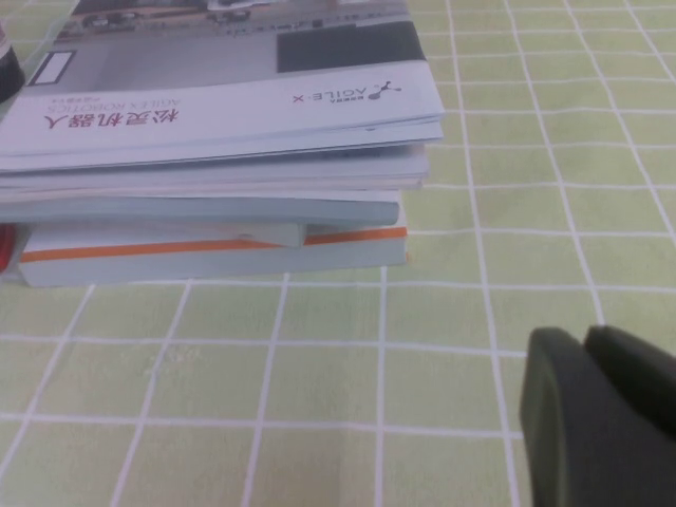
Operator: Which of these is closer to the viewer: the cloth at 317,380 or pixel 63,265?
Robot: the cloth at 317,380
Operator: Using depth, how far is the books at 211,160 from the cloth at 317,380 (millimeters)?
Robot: 108 millimeters
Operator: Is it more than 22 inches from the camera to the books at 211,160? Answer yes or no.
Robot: no
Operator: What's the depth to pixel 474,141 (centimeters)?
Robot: 39.2 centimeters
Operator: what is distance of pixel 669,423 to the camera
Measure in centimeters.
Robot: 8.8 centimeters
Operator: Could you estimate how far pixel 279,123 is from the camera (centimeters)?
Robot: 29.8 centimeters
